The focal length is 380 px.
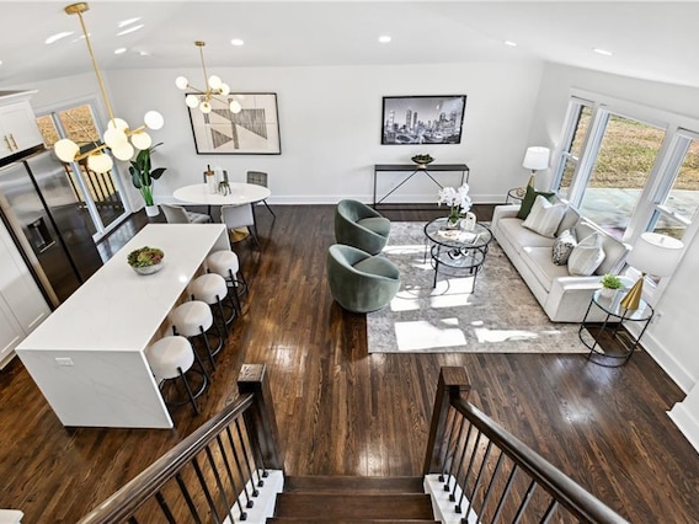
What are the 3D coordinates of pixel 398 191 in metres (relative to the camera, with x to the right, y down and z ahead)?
(0.92, -1.35, 7.20)

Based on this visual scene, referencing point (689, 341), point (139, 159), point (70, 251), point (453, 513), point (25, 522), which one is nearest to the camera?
point (453, 513)

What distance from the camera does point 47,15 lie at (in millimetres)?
2762

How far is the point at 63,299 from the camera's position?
4.22m

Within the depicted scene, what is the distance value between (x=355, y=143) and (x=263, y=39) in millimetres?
2324

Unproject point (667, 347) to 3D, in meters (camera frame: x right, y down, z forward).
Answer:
(3.02, 0.81, 3.66)

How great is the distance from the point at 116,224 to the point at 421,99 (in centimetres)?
564

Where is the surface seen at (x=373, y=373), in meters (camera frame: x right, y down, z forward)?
(0.23, 1.08, 3.66)

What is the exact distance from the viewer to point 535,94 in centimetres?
632

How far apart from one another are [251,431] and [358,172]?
558cm

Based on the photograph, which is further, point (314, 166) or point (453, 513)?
point (314, 166)

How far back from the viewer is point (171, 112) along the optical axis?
21.3ft

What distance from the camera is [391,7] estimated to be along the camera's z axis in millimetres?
4020

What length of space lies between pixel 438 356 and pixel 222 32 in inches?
183

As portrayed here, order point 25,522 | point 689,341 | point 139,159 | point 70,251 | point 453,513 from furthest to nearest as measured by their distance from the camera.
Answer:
point 139,159 > point 70,251 > point 689,341 > point 25,522 > point 453,513

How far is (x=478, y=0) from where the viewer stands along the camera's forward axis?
3.14 meters

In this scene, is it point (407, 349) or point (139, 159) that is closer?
point (407, 349)

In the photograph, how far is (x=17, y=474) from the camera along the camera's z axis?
276 cm

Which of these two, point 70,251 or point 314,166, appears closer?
point 70,251

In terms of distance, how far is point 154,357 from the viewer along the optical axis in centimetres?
295

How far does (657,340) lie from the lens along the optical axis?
3770 mm

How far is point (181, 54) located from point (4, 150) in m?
2.94

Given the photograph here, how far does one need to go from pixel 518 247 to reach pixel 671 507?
3124mm
